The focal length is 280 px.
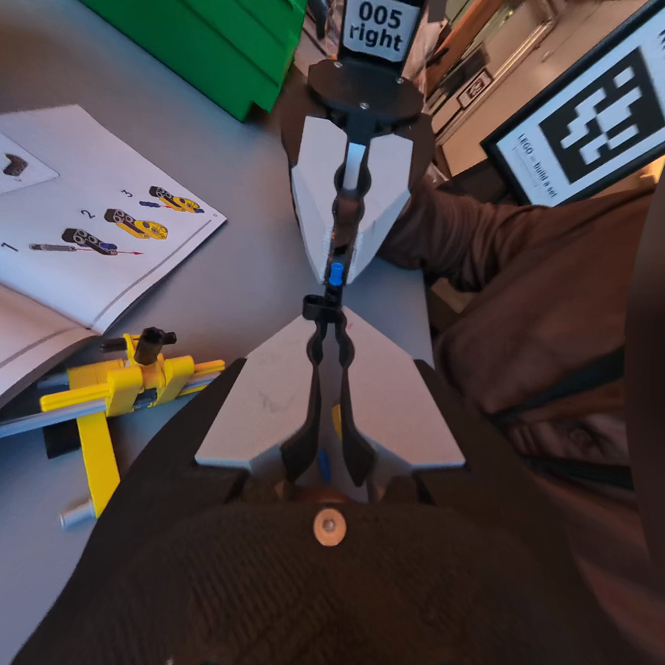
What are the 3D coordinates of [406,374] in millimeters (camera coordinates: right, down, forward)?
(23, 13, 89)

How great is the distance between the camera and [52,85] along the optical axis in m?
0.168

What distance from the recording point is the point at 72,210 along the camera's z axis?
5.45 inches

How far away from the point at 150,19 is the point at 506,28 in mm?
6569

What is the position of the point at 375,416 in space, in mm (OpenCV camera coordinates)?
(12, 23, 75)

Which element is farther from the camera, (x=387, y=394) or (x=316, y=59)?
(x=316, y=59)

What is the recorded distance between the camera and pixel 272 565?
0.045 metres

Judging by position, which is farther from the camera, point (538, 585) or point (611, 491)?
point (611, 491)

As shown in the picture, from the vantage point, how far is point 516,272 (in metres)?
0.298

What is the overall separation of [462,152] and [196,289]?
538.0 cm

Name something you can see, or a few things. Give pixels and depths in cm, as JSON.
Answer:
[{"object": "blue pin", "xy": [336, 273], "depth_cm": 12.6}, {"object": "part-built yellow assembly", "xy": [122, 385], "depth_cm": 8.8}, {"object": "green bin", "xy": [215, 46], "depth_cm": 23.4}, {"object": "open instruction booklet", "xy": [108, 180], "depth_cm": 15.9}]

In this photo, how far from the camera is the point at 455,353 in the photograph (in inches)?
11.95

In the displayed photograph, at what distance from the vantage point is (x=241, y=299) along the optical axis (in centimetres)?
18.0

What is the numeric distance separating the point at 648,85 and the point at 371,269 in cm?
65.1

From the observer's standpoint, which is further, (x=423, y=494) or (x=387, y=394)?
(x=387, y=394)

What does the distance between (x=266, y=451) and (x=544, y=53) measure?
6.414 m

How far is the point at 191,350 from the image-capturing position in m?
0.144

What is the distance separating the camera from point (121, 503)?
0.057 metres
